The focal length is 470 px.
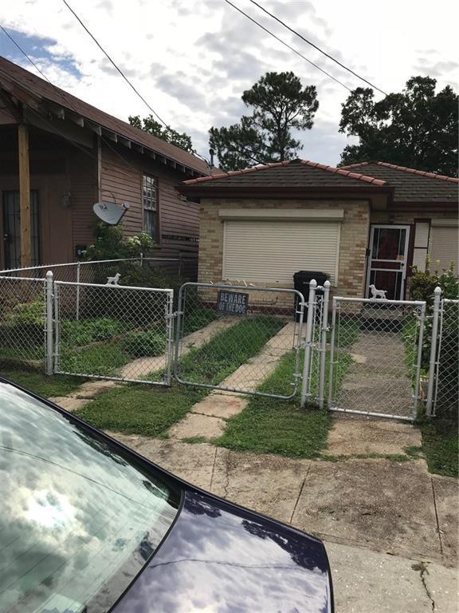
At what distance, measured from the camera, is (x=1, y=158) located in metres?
11.8

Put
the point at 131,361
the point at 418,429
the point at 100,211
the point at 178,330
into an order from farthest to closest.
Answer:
the point at 100,211, the point at 131,361, the point at 178,330, the point at 418,429

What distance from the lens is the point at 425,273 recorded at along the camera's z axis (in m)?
8.07

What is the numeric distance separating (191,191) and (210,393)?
707 centimetres

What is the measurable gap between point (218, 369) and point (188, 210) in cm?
1080

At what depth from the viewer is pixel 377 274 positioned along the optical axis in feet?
41.9

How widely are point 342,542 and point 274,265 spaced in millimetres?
8889

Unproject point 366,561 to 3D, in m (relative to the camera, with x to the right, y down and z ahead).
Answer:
(0.79, 1.47, 2.72)

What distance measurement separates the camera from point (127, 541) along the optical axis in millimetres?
1456

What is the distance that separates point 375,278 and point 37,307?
8822mm

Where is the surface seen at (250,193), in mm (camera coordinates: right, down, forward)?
(499, -2664, 11141)

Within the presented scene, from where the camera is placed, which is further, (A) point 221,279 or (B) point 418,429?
(A) point 221,279

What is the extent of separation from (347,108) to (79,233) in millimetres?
26868

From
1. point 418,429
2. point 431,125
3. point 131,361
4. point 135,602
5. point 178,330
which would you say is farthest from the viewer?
point 431,125

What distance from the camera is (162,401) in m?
5.25

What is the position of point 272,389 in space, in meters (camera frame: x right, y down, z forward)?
(0.52, 0.98, 5.60)

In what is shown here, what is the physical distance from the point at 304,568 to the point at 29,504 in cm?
88

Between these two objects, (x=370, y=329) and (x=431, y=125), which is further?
(x=431, y=125)

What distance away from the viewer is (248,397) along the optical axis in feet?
17.9

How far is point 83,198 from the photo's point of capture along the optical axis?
36.6ft

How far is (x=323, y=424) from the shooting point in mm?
4684

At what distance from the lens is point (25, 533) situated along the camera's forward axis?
1337 millimetres
